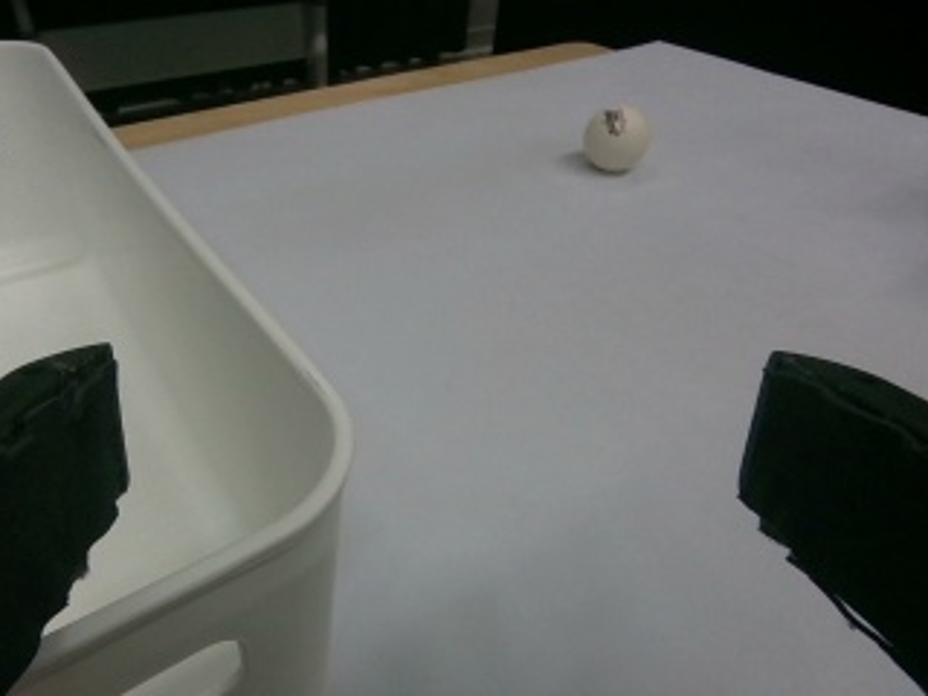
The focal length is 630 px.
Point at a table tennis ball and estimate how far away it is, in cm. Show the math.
Location: (619, 131)
Endpoints: (601, 169), (630, 109)
Apparent size = √((630 - 601)² + (169 - 109)²) = 67 px
Actual size ≈ 3.9 cm
Distance from the camera = focal length · actual size / apparent size = 630 · 3.9 / 67 = 36.7 cm
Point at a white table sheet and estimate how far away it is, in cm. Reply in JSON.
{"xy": [537, 308], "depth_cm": 29.3}
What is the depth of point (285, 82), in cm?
226.4
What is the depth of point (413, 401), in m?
0.244
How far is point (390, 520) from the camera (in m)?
0.203
